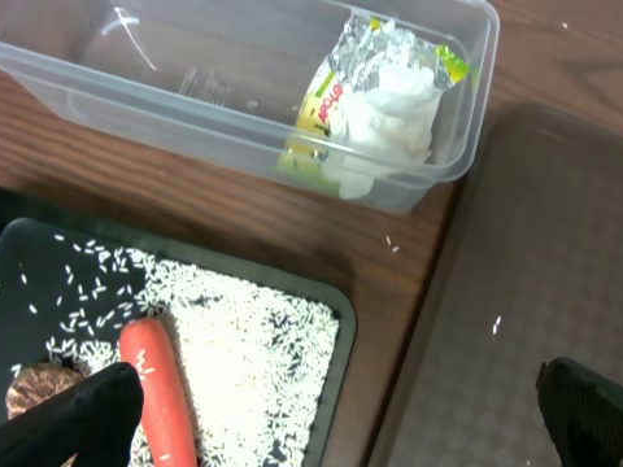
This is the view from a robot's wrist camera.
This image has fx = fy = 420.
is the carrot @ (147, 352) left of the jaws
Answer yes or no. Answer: yes
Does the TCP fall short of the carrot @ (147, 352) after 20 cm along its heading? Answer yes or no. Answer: no
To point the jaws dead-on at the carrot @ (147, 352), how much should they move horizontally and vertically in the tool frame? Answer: left 11.8 cm; down 10.5 cm
